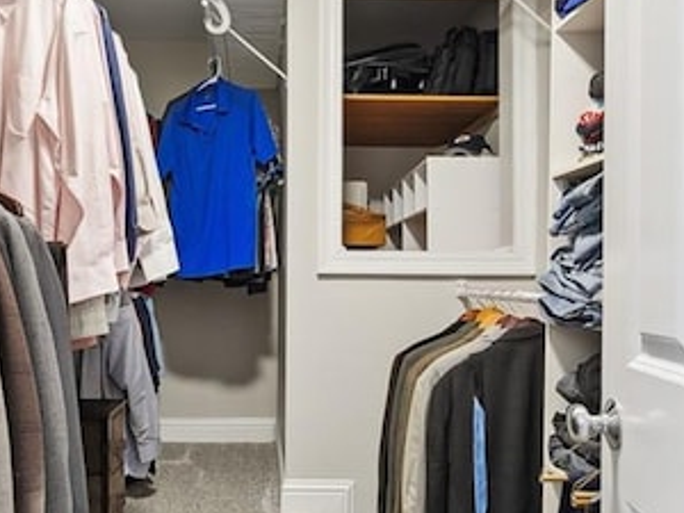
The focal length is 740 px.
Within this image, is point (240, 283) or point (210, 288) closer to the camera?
point (240, 283)

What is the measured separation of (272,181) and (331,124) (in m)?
0.53

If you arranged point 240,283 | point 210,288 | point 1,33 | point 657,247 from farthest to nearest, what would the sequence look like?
point 210,288 > point 240,283 > point 1,33 > point 657,247

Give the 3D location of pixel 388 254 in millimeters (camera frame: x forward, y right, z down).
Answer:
(2383, 141, -2)

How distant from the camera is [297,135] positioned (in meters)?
2.36

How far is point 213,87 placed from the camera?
279 centimetres

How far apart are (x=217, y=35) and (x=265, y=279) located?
36.5 inches

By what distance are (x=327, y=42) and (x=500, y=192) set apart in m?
0.73

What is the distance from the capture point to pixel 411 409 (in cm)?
190

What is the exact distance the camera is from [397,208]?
2.95 m

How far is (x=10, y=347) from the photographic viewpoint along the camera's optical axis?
0.86 metres

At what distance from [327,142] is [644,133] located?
5.01 ft

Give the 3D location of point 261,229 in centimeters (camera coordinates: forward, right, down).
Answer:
(279, -31, -10)

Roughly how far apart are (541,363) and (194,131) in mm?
1607

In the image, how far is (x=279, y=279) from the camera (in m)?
3.16

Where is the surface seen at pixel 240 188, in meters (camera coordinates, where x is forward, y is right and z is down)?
(2.70, -0.38, -0.24)

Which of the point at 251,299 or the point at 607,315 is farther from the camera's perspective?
the point at 251,299

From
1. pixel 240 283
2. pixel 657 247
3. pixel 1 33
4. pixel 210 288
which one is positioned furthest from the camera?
pixel 210 288

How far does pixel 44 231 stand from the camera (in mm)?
1514

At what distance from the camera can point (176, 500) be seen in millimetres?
2352

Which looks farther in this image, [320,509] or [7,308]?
[320,509]

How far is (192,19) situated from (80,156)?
1.77 metres

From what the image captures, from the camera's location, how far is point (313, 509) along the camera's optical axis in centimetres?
228
